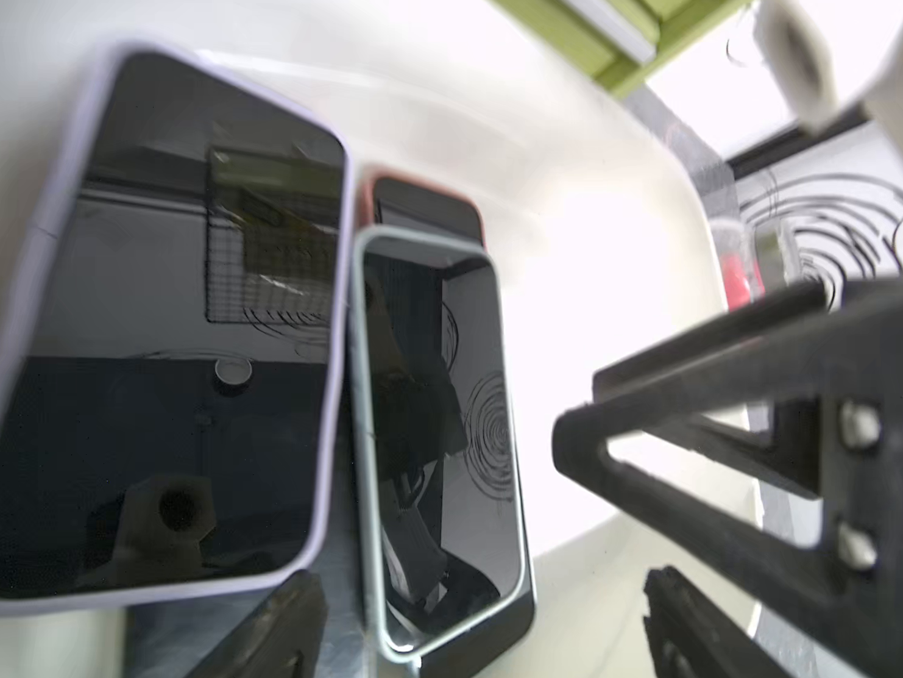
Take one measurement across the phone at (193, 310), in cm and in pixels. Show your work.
Physical span ≈ 15.0 cm
Opposite edges: (108, 605), (258, 87)
Span in pixels = √((258 - 108)² + (605 - 87)²) = 539 px
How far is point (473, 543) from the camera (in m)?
0.175
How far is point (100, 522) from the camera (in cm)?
9.4
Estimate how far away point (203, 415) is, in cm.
11.2
